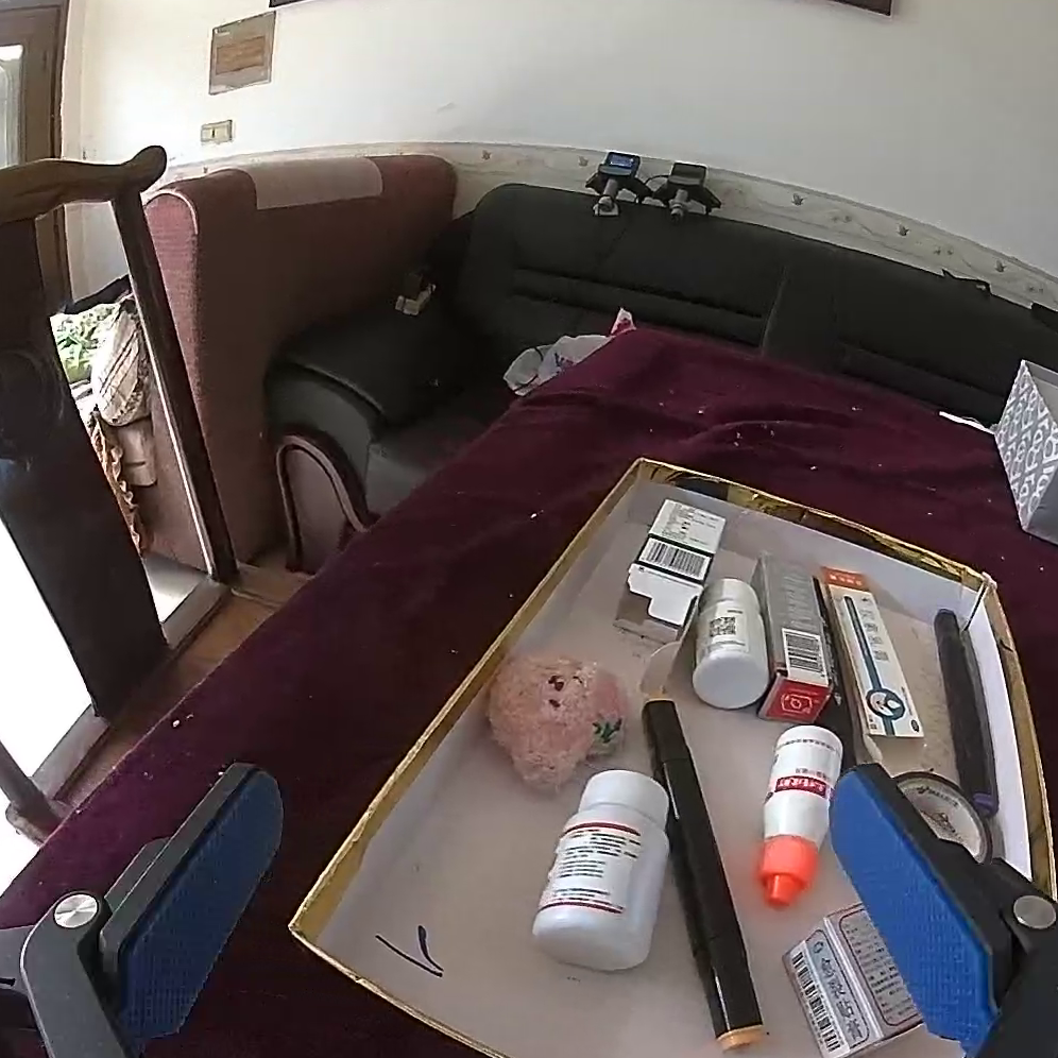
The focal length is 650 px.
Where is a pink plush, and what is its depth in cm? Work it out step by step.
Location: (552, 718)
Edge pixels: (508, 659), (595, 758)
Apparent span = √((595 - 508)² + (758 - 659)²) = 132 px
True span ≈ 4.8 cm
Depth = focal length × true span / apparent span = 650 × 4.8 / 132 = 23.6 cm
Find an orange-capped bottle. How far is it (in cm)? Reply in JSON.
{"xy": [797, 808], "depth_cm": 20.3}
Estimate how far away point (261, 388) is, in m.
1.206
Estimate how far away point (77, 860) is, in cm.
17.1
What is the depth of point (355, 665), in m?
0.262
